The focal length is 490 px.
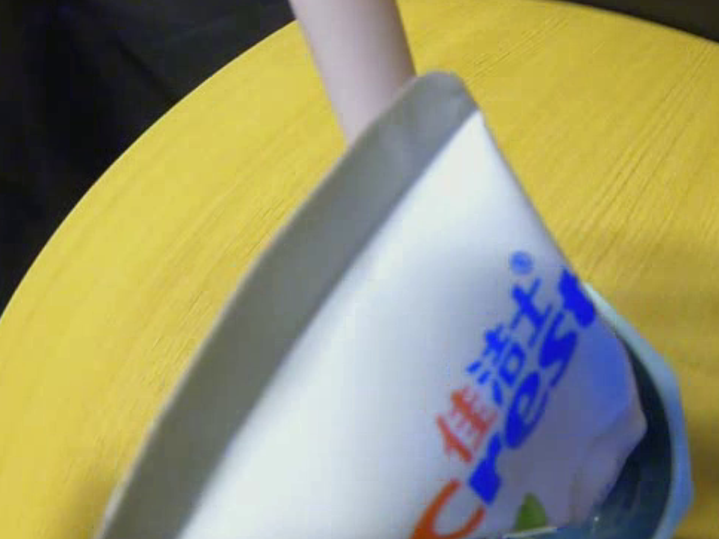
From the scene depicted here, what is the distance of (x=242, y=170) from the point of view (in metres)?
0.353

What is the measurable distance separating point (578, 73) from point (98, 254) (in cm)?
41.1

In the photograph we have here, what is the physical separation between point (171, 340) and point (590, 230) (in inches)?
10.17

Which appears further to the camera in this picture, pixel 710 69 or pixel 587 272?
pixel 710 69

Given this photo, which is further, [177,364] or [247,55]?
[247,55]

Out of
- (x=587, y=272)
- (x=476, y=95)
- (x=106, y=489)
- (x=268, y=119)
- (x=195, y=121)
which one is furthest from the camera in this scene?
(x=195, y=121)

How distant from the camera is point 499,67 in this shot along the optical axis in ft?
1.089

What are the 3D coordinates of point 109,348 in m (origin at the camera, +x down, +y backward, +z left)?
(0.051, -0.312, 0.187)

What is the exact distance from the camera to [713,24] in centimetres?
27.3

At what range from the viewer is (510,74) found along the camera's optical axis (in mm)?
323

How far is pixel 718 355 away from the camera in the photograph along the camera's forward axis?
172 mm

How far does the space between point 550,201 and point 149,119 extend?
27.78 inches

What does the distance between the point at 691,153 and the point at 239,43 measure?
1.868ft

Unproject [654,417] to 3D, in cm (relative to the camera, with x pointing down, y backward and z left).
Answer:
(2.9, -6.8, -5.1)

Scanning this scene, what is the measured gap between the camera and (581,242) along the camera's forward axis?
22.6 cm

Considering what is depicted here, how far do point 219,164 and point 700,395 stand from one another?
1.223 feet

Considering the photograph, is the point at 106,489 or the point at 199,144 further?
the point at 199,144

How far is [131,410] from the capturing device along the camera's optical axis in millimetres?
276

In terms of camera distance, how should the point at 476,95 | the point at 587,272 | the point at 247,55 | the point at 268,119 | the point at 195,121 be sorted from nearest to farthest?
the point at 587,272, the point at 476,95, the point at 268,119, the point at 195,121, the point at 247,55

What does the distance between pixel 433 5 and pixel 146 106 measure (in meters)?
0.491

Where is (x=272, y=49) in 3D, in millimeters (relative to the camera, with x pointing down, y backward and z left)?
(-274, -470, 112)

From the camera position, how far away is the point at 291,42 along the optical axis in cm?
47.0

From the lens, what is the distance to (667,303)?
0.635ft
